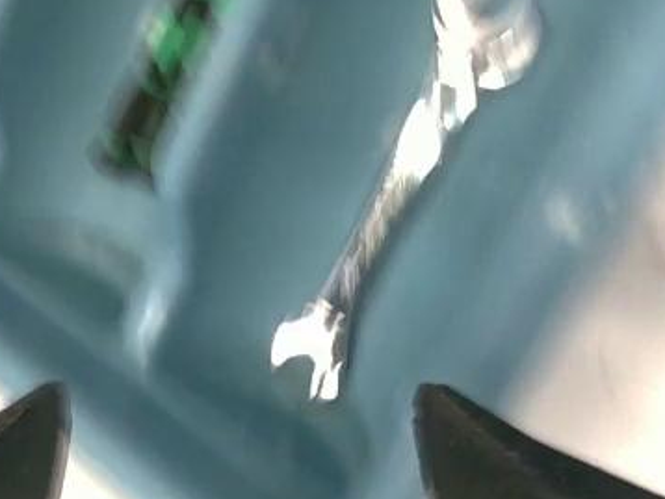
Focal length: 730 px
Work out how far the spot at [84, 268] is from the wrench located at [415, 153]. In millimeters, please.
171

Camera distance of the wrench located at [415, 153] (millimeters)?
295

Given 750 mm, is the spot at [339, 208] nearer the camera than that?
yes

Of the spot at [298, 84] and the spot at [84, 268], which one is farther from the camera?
spot at [84, 268]

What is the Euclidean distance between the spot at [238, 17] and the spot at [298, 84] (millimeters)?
42

